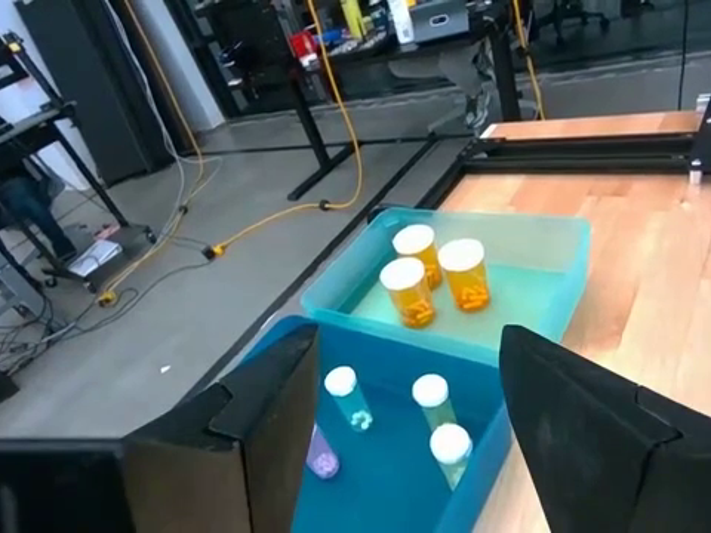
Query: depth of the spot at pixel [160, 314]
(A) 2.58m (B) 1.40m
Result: (A)
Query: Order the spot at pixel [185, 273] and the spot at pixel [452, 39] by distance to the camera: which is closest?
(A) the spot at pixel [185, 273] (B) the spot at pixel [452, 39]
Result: (B)
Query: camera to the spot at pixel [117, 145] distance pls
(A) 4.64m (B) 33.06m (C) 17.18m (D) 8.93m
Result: (A)
